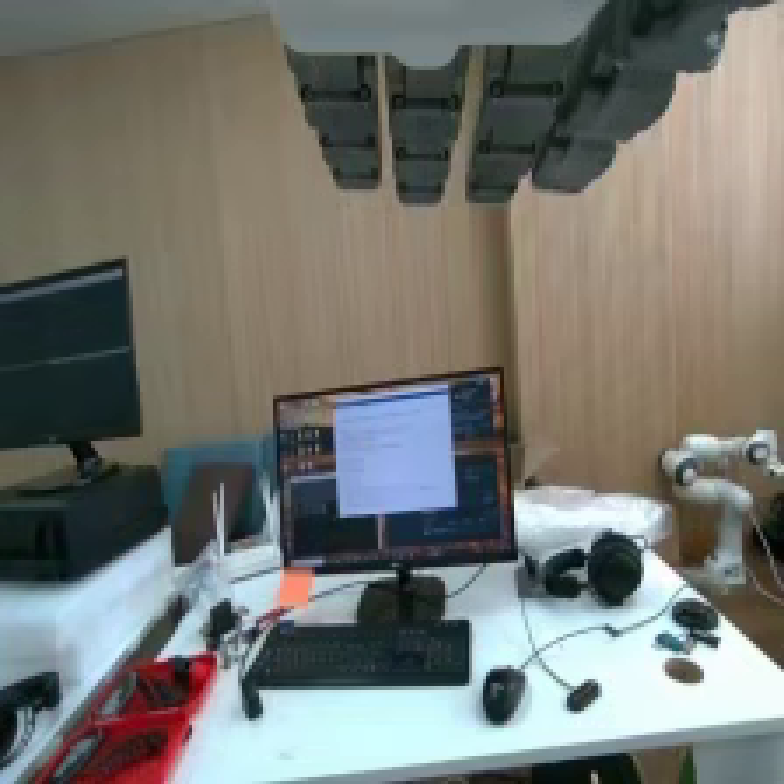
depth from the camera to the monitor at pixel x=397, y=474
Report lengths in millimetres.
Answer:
1088 millimetres
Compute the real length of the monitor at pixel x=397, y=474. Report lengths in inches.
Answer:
21 inches
